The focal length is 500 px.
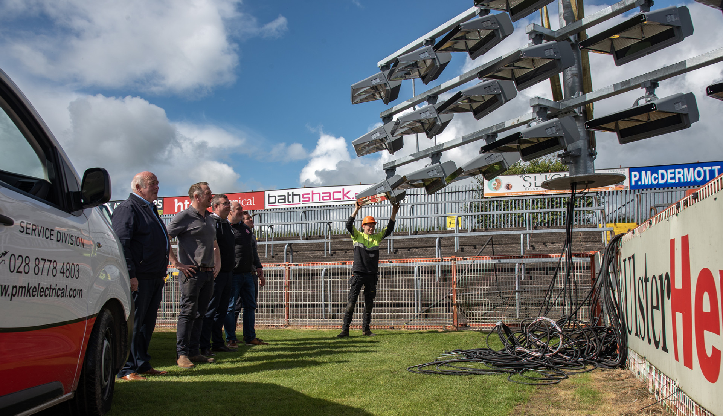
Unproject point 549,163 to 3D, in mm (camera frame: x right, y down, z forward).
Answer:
(20152, -4771, 53062)

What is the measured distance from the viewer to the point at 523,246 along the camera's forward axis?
1516 centimetres

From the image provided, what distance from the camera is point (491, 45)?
18.7 feet

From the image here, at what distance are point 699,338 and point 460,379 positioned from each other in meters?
2.17

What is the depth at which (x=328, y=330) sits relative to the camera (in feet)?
31.0

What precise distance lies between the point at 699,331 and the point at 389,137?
5.14 meters

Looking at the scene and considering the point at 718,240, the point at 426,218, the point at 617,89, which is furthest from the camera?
the point at 426,218

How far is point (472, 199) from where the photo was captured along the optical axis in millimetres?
16719

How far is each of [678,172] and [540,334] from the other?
68.8ft

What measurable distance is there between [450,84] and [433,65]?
0.33m

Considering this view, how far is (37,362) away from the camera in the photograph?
2.25 meters

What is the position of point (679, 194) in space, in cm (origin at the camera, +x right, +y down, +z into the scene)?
(983, -42, 1534)

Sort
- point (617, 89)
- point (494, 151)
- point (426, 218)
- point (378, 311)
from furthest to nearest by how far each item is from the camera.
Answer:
1. point (426, 218)
2. point (378, 311)
3. point (494, 151)
4. point (617, 89)

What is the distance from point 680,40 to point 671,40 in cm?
7

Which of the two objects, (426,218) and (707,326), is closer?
(707,326)

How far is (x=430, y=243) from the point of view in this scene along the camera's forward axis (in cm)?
1631

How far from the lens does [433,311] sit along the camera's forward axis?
9109 mm

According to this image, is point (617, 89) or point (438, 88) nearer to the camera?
point (617, 89)

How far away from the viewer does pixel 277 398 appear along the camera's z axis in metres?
3.81

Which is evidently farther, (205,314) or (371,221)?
(371,221)

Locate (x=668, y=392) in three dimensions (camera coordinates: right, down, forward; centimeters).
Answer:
(205, 123, 332)

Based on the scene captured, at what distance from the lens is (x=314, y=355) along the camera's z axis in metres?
5.99

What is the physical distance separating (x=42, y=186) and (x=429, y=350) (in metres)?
4.79
